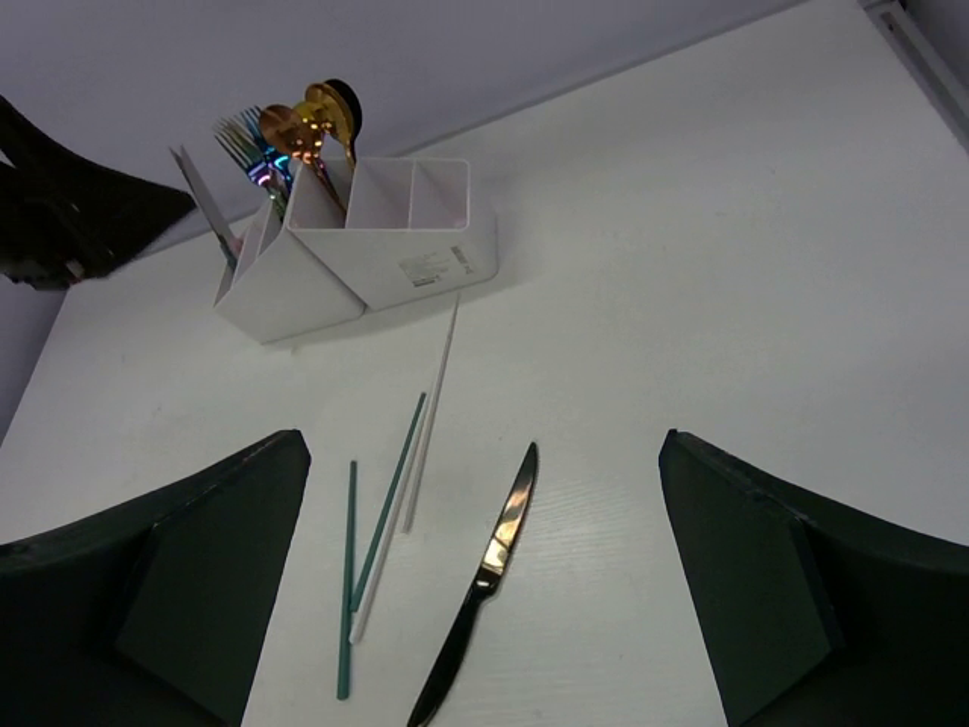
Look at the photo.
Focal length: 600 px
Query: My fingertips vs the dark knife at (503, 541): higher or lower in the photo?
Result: In the photo, the fingertips appear higher than the dark knife at (503, 541).
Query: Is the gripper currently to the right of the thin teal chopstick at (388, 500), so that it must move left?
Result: yes
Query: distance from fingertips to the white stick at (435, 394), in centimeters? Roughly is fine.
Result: From the end effector fingertips to the white stick at (435, 394) it is 38 centimeters.
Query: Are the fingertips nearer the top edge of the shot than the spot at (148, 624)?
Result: Yes.
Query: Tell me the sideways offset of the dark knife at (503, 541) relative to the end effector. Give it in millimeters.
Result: Laterally, the dark knife at (503, 541) lies away from the gripper tips by 17 millimeters right.
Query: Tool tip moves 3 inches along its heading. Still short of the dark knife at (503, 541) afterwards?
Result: yes
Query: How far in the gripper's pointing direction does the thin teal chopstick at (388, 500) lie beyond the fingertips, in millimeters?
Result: In the pointing direction, the distance still to close between the jaws and the thin teal chopstick at (388, 500) is 153 millimeters.
